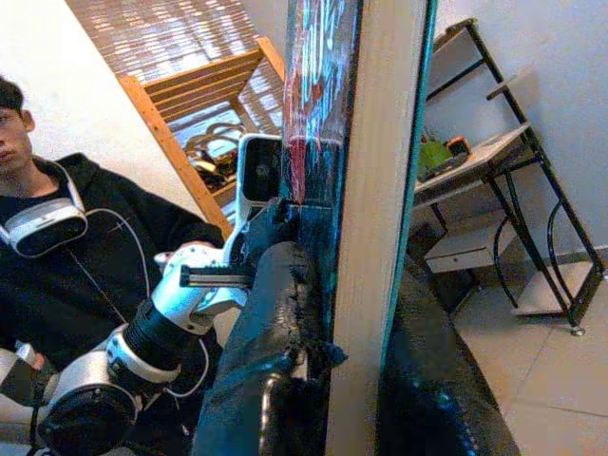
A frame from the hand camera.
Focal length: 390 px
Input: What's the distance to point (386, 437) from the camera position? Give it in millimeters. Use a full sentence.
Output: Looking through the camera, point (386, 437) is about 62 mm away.
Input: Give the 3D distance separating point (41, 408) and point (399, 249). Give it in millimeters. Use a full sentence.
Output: Going straight from point (41, 408) to point (399, 249) covers 403 mm.
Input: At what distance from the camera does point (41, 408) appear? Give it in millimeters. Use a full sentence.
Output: The z-distance from the camera to point (41, 408) is 338 mm.
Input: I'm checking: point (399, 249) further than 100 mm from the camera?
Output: No.
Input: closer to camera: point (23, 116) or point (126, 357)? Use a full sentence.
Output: Between point (23, 116) and point (126, 357), the lens is nearest to point (126, 357).
